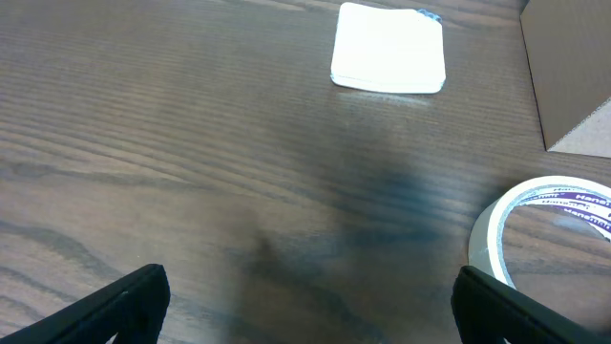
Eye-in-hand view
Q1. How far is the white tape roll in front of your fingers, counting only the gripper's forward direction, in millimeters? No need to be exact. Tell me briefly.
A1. 72 millimetres in the pointing direction.

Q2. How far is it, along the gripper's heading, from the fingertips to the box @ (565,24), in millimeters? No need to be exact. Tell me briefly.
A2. 144 millimetres ahead.

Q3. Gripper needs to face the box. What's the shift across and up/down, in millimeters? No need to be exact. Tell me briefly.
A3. Just 162 millimetres to the right and 71 millimetres up.

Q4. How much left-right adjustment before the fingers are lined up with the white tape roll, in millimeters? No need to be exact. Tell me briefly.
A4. Best guess: 144 millimetres to the right.

